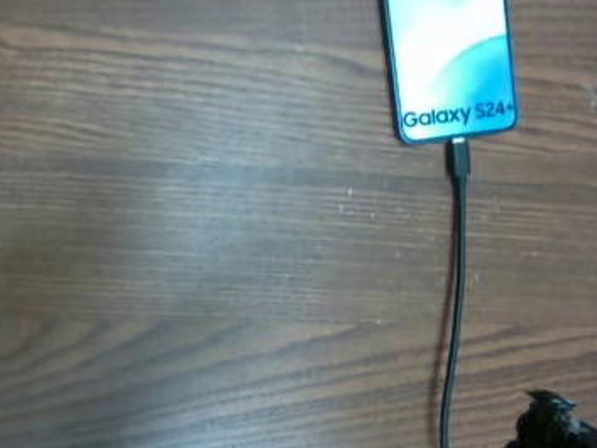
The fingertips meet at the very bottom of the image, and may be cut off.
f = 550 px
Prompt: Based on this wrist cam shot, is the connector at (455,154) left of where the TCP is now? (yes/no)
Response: No

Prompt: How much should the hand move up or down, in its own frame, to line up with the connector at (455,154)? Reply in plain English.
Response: It's 0.023 meters down.

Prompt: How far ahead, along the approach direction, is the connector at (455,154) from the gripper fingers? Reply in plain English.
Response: Roughly 0.249 meters.

